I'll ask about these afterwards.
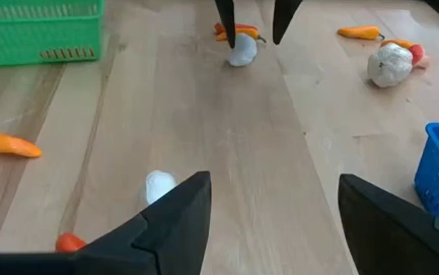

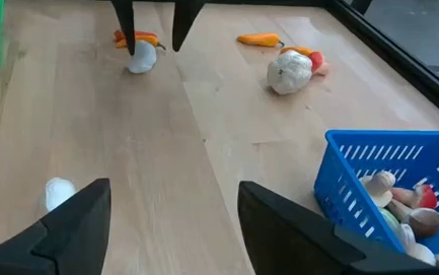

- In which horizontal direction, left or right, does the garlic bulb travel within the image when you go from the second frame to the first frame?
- right
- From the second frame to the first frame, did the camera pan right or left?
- left
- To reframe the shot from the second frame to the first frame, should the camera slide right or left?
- left
